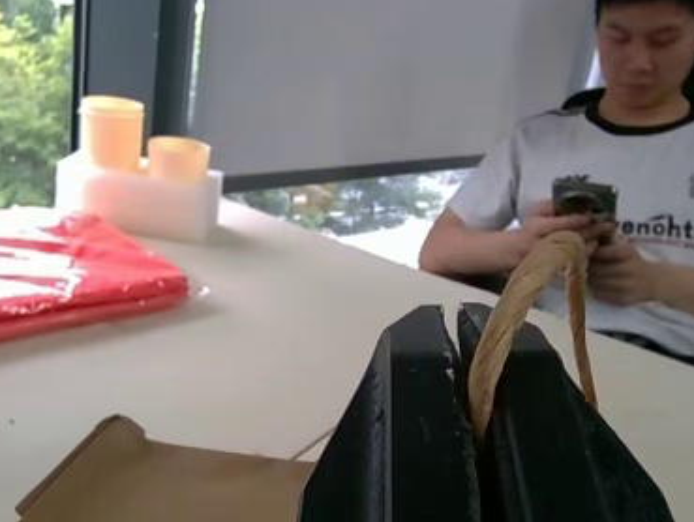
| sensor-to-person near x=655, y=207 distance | 1023 millimeters |
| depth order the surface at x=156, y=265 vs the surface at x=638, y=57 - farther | the surface at x=638, y=57 |
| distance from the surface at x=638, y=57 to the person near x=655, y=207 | 207 millimeters |
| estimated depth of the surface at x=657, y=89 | 1015 millimeters |
